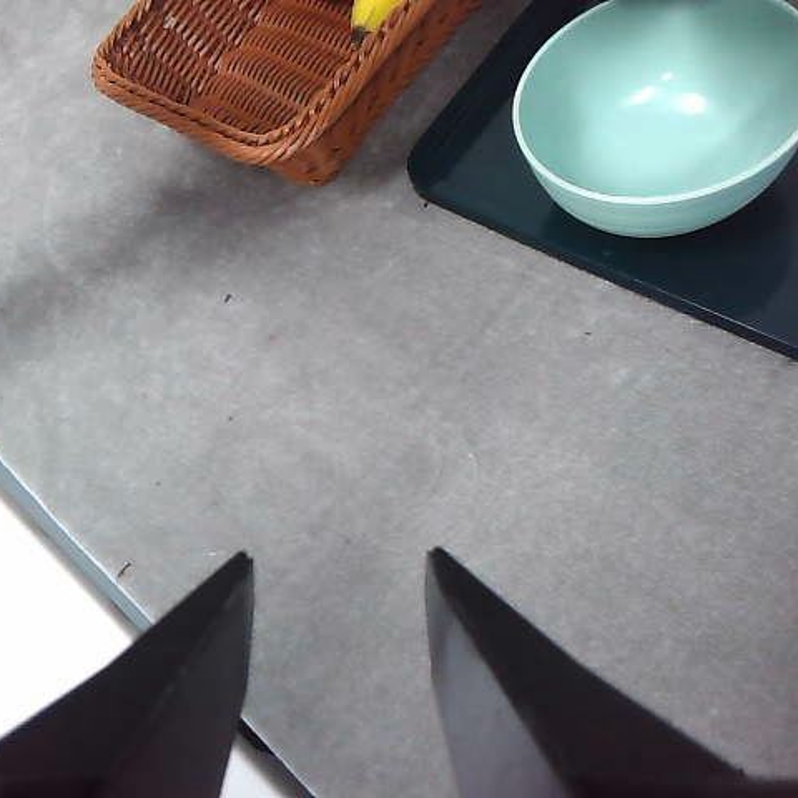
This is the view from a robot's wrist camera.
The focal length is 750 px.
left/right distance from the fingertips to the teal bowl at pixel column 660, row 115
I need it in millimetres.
Right: 159 mm
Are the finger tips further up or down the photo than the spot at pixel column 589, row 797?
Up
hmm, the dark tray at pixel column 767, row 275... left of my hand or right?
Right
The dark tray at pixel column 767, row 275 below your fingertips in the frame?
No
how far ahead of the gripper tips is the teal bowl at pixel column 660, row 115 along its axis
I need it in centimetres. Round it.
29 cm
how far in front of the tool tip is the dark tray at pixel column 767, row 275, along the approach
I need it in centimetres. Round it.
21 cm
